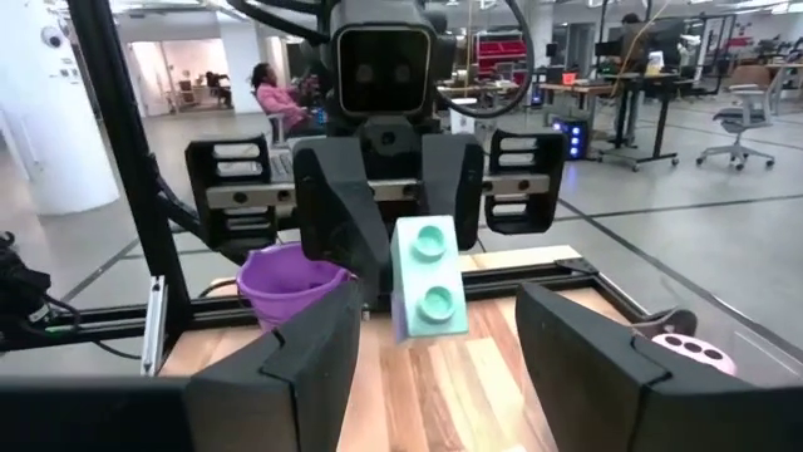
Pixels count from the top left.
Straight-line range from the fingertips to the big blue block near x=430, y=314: 0.010 m.
